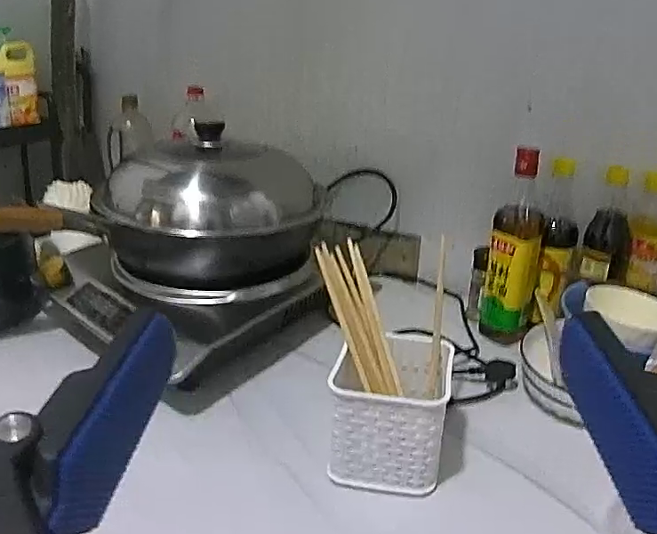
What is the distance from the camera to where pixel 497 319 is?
70.2cm

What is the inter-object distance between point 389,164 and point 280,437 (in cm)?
48.4

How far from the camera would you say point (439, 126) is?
79.1 cm

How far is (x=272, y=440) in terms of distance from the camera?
545 millimetres

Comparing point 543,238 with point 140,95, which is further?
point 140,95

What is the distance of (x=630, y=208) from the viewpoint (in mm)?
639

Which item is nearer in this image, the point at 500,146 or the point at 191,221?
the point at 191,221

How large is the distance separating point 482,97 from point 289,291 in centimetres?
38.8

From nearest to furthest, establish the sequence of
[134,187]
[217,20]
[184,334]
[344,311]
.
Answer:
[344,311] → [184,334] → [134,187] → [217,20]

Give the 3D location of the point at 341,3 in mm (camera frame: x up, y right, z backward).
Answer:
(421, 18, -805)

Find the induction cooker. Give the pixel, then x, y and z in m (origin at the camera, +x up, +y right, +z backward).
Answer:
[213, 324], at (-0.066, -0.127, -0.601)

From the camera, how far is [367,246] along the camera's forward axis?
3.002 ft

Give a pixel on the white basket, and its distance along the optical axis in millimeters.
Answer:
(387, 435), 448 millimeters

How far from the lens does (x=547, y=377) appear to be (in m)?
0.572

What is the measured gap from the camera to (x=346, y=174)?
0.900 metres

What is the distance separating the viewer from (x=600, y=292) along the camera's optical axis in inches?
22.88

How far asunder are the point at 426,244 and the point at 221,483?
20.67 inches

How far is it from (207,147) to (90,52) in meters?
0.769

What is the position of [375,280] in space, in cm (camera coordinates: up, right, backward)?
(-2.3, 7.7, -90.3)
